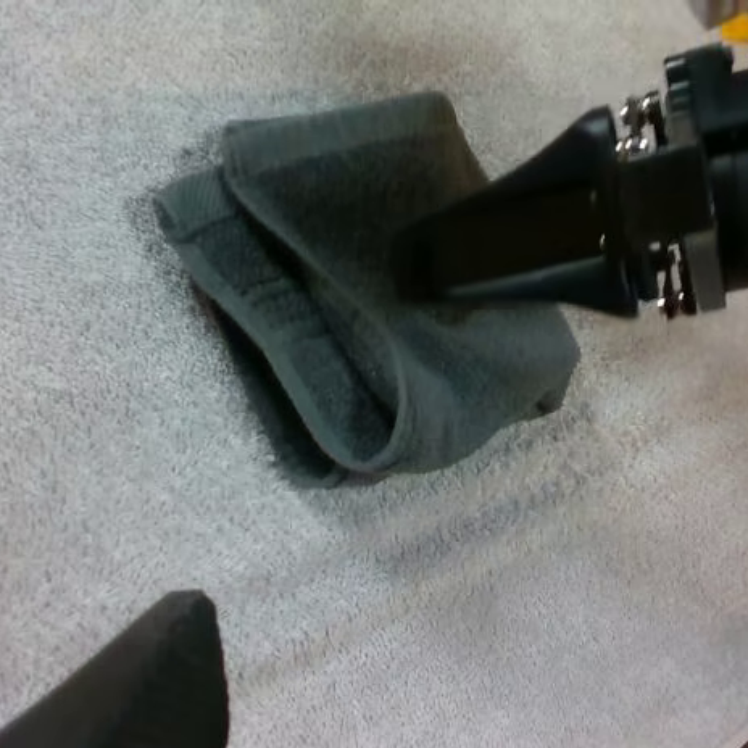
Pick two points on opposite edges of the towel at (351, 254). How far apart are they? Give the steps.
Actual span: about 14.0 cm
Opposite edges: (280, 119), (460, 459)
Span in pixels = sqrt((460 - 280)^2 + (459 - 119)^2) = 385 px
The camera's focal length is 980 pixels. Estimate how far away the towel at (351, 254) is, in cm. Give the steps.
Depth = focal length * actual span / span in pixels = 980 * 14.0 / 385 = 35.6 cm
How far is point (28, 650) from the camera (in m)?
0.299
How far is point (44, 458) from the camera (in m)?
0.316
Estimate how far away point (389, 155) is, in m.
0.362
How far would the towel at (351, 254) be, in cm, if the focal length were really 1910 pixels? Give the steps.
Depth = focal length * actual span / span in pixels = 1910 * 14.0 / 385 = 69.5 cm
